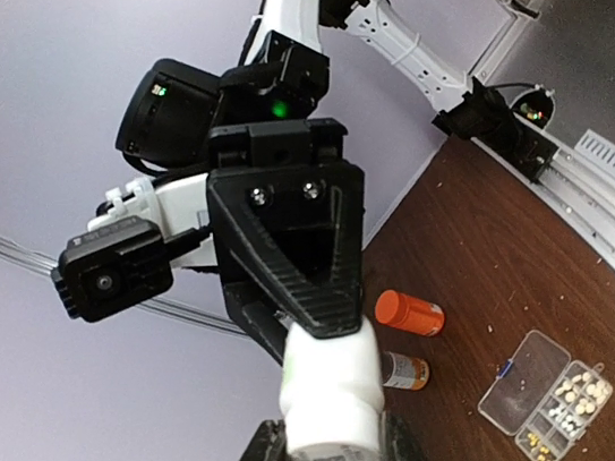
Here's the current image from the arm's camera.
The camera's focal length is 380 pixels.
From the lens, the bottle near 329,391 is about 8.8 cm away.
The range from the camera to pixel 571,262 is 40.9 cm.
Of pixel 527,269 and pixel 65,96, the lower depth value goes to pixel 527,269.
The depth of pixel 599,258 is 37.3 cm.
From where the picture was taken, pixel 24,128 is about 62.0 cm away.
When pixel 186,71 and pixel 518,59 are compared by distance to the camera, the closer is pixel 186,71.
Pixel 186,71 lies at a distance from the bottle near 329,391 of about 22.0 cm.
